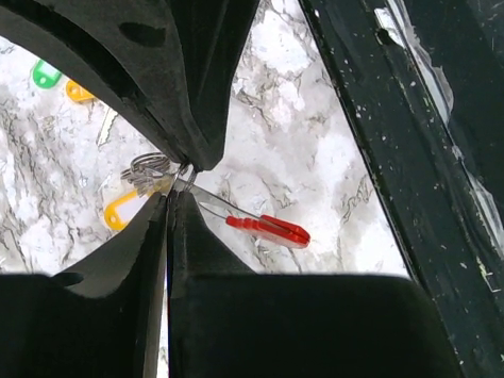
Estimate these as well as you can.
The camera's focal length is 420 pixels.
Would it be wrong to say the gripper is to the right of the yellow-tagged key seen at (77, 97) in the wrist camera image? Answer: No.
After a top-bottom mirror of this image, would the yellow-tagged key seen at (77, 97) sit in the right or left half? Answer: Left.
